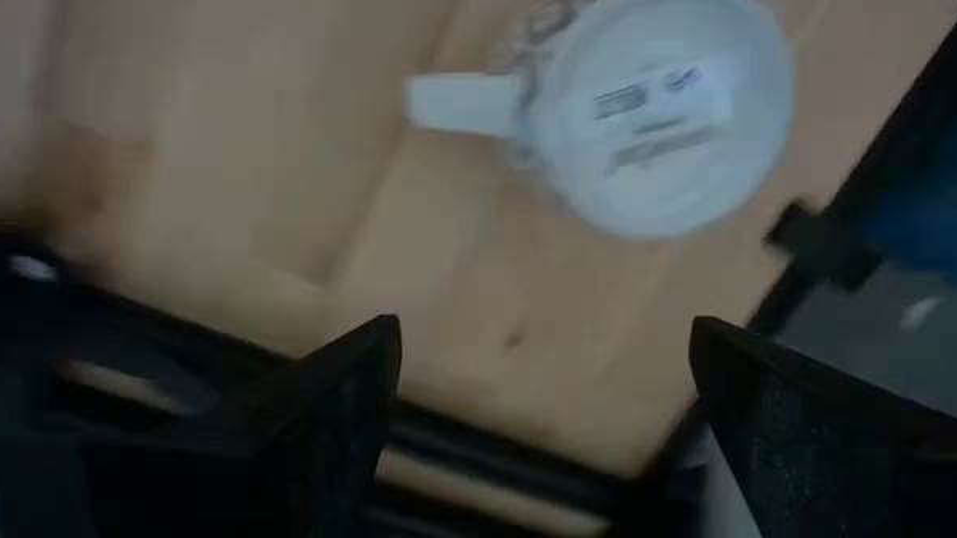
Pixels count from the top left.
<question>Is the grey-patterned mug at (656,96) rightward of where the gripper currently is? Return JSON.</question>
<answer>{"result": true}</answer>
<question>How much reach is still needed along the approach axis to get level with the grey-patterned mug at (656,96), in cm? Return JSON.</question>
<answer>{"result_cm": 3.7}</answer>
